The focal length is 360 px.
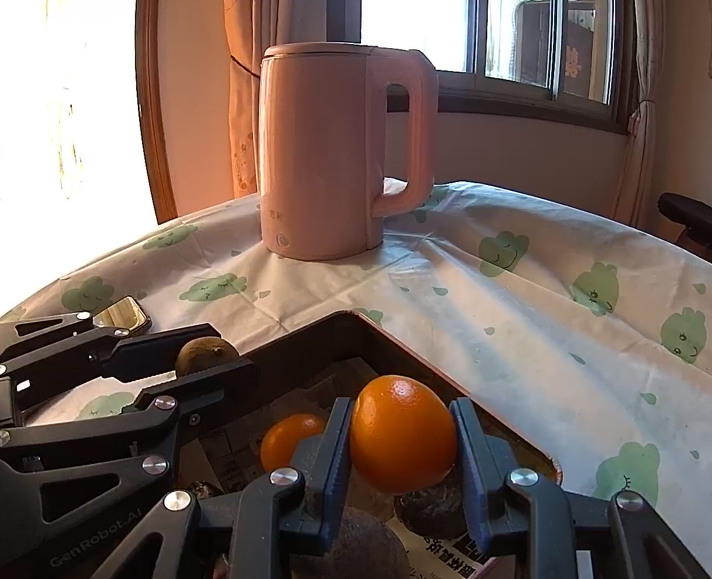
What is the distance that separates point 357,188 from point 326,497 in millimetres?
305

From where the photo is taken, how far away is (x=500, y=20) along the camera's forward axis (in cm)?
112.0

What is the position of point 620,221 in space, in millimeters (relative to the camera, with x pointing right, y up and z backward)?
(1604, 455, -1759)

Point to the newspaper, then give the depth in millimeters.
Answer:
(455,556), 119 millimeters

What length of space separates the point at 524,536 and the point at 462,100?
1351mm

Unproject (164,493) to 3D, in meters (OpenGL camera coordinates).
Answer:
(-0.054, -0.053, -0.076)

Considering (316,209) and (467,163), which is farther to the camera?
(467,163)

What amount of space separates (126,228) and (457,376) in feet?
3.579

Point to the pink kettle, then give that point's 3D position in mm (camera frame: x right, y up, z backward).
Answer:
[337, 151], at (-19, 127, -316)

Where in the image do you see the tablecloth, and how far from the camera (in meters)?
(601, 333), 0.232 meters

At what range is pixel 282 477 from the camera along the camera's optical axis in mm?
77

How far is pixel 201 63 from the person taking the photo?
0.762m

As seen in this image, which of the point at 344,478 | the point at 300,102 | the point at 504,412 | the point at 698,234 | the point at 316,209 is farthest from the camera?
the point at 698,234

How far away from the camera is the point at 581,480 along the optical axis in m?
0.142

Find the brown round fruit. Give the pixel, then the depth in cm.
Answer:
[203,354], 13.7 cm

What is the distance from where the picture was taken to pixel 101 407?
7.91 inches

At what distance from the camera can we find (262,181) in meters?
0.364

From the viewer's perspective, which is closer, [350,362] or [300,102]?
[350,362]

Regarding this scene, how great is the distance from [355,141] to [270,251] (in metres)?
0.148

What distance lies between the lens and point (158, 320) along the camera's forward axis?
11.45 inches

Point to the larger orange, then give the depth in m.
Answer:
(403,433), 0.092 m

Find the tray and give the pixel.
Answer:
[419, 362]

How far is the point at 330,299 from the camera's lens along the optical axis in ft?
0.981
